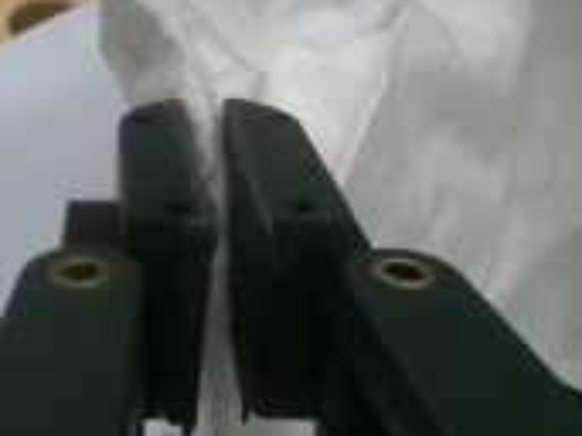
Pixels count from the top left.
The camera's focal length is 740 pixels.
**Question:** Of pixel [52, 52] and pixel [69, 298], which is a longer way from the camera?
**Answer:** pixel [52, 52]

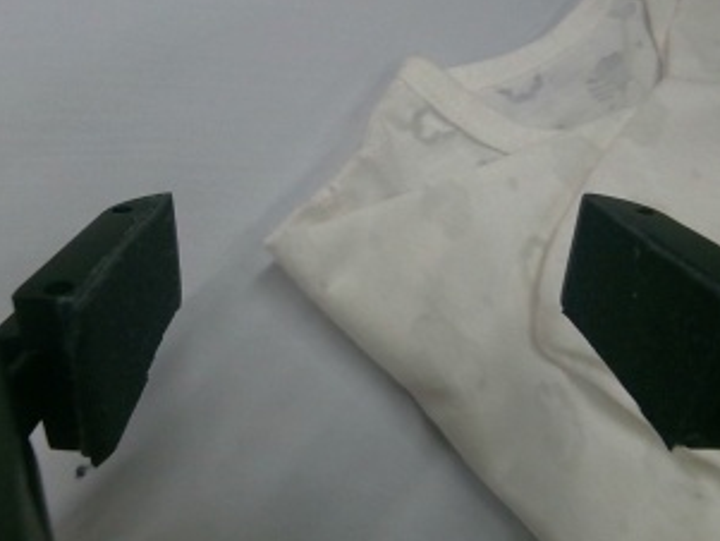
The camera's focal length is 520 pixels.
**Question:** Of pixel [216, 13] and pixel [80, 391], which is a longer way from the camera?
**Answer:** pixel [216, 13]

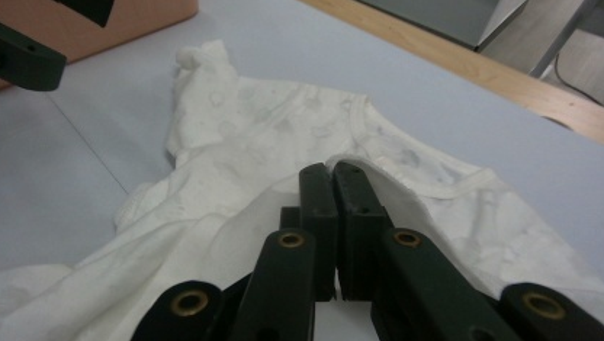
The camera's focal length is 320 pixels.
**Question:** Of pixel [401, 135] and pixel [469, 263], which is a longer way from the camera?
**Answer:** pixel [401, 135]

